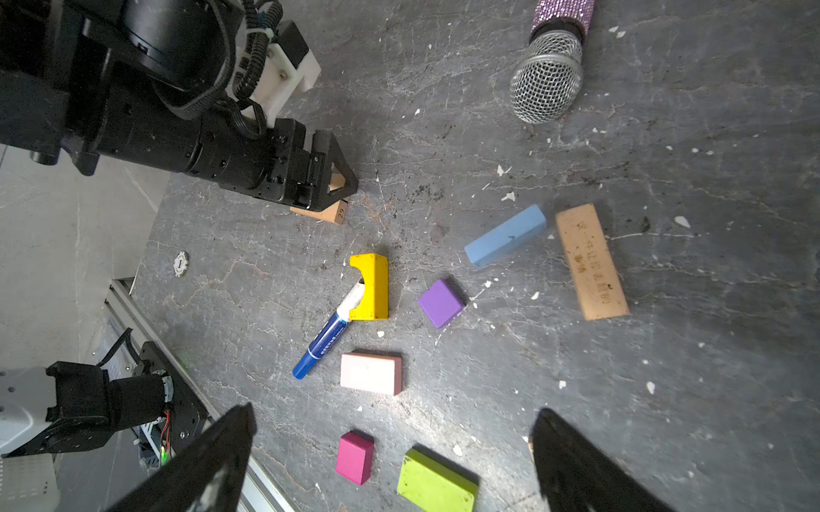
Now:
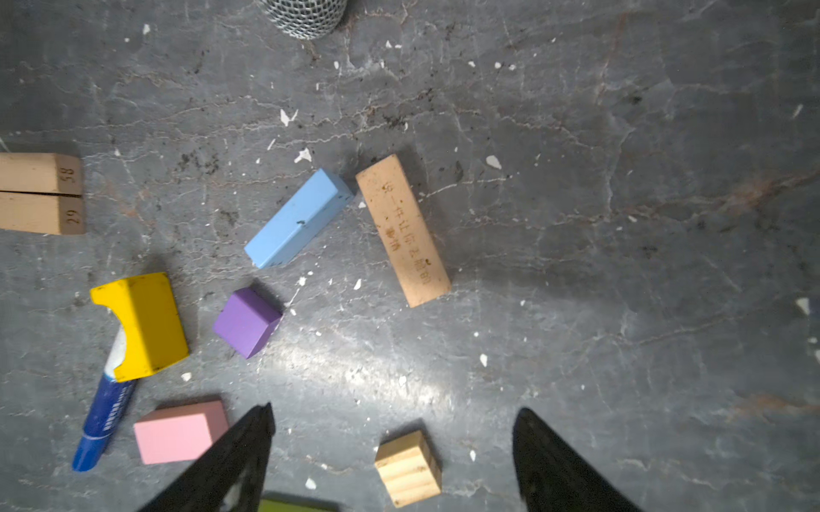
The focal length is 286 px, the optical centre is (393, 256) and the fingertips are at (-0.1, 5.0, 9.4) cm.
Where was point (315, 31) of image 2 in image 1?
[544, 119]
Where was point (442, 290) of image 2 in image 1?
[620, 312]
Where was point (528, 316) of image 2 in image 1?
[707, 358]
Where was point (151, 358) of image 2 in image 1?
[375, 309]
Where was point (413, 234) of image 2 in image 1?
[599, 263]
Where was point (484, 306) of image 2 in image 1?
[657, 339]
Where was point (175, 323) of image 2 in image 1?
[386, 293]
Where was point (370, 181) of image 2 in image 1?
[567, 219]
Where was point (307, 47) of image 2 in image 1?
[528, 128]
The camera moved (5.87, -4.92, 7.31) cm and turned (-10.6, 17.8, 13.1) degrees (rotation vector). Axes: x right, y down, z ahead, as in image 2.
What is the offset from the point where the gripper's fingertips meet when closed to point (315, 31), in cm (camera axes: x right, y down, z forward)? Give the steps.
Match in image 1: (544, 119)
Lens distortion: small
With the camera's turn undone = (544, 119) rotated by (10.6, -17.8, -13.1) degrees = (415, 42)
Shift in x = 415 − 315 = 100 px
Pixels from centre = 415 − 393 = 22 px
Depth = (focal length × move right − pixels from centre × move ahead) / shift = (286 × 5.87 − 22 × 7.31) / 100 = (1678.82 − 160.82) / 100 = 1518 / 100 = 15.2 cm
Right of the camera ≈ -4.1 cm
Down from the camera ≈ -11.2 cm
Offset = (right, down, depth) − fingertips = (-4.1, -11.2, 15.2) − (-0.1, 5.0, 9.4) = (-4.0, -16.2, 5.8) cm
If I closed now, would that point be between the fingertips? no
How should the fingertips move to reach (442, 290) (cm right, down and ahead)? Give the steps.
Match in image 1: (620, 312)
Lens distortion: small
With the camera's turn undone = (620, 312) rotated by (10.6, -17.8, -13.1) degrees = (501, 219)
Shift in y = 219 − 290 = -71 px
Pixels from centre = 219 − 256 = -37 px
Depth = (focal length × move down − pixels from centre × move ahead) / shift = (286 × (-4.92) − (-37) × 7.31) / (-71) = (-1407.12 − (-270.47)) / (-71) = -1136.65 / (-71) = 16.0 cm
Right of the camera = (x − centre x) × depth / focal length = (442 − 393) × 16.0 / 286 = 2.7 cm
Down from the camera = (y − centre y) × depth / focal length = (290 − 256) × 16.0 / 286 = 1.9 cm
Offset = (right, down, depth) − fingertips = (2.7, 1.9, 16.0) − (-0.1, 5.0, 9.4) = (2.8, -3.1, 6.6) cm
If I closed now, would that point be between the fingertips? no
